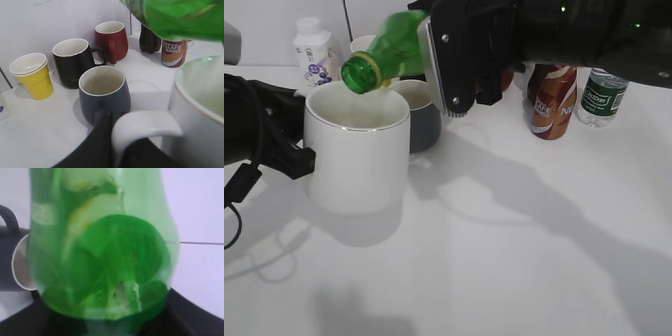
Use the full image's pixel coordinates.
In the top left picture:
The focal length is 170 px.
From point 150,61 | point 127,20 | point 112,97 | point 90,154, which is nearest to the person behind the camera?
point 90,154

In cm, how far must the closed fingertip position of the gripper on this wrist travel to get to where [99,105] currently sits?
14.5

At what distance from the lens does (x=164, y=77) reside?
0.41 meters

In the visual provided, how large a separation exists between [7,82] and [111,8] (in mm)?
348

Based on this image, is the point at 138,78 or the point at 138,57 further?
the point at 138,57

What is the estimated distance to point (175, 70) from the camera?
0.42 metres

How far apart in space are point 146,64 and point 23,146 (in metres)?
0.33

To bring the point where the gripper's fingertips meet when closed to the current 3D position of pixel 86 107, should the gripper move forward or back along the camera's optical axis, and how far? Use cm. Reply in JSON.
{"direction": "forward", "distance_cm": 16.2}

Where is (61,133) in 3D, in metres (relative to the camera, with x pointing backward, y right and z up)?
(-0.311, -0.091, -0.100)

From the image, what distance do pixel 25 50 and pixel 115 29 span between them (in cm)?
24.0

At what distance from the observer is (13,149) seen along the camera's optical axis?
0.30 metres

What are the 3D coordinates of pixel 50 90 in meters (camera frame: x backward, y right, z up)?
(-0.395, -0.140, -0.028)

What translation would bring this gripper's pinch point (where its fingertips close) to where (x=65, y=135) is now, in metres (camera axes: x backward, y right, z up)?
(-0.187, -0.085, -0.070)

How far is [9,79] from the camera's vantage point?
0.42 metres

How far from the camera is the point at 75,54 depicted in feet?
1.18

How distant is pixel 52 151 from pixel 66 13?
324 mm

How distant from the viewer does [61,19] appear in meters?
0.44

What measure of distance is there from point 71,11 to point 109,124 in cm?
41.4

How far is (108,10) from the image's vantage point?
0.51m

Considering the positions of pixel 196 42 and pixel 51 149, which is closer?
pixel 51 149

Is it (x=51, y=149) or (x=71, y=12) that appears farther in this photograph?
(x=71, y=12)

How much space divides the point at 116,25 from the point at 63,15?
0.14 m

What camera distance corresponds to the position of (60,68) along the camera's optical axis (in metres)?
0.38

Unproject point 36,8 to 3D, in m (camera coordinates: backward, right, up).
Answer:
(-0.392, -0.170, 0.159)

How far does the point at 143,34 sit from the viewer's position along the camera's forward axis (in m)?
0.48

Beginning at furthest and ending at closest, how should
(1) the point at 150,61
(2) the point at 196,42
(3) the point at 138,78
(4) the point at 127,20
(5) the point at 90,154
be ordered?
(4) the point at 127,20, (2) the point at 196,42, (1) the point at 150,61, (3) the point at 138,78, (5) the point at 90,154

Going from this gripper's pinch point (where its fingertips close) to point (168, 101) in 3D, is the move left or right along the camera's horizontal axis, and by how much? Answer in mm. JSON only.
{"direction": "right", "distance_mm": 111}
